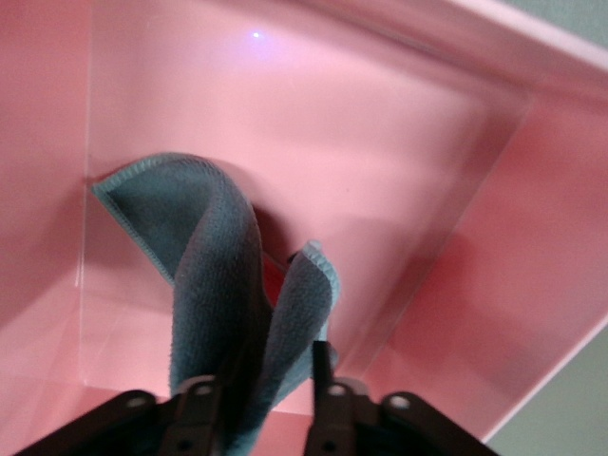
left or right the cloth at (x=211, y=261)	left
